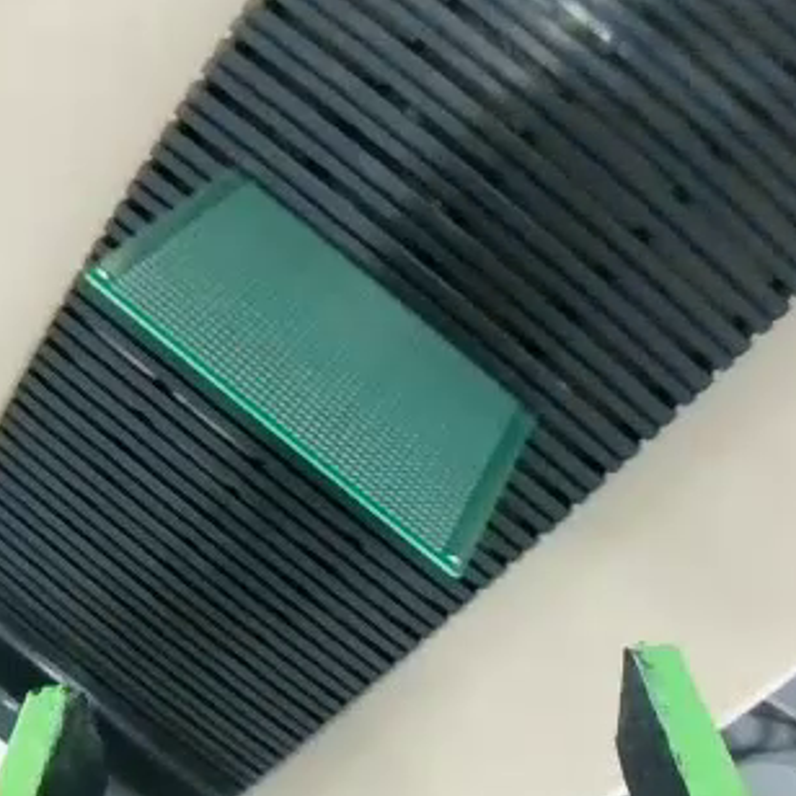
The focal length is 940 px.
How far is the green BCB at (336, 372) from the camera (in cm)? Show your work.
True size ≈ 12.2 cm
Endpoints: (153, 222), (495, 502)
Apparent size = √((495 − 153)² + (502 − 222)²) = 442 px
Distance = focal length × true size ÷ apparent size = 940 × 12.2 ÷ 442 = 25.9 cm
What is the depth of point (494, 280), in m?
0.273
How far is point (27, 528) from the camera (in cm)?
36.1
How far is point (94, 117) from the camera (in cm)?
30.0
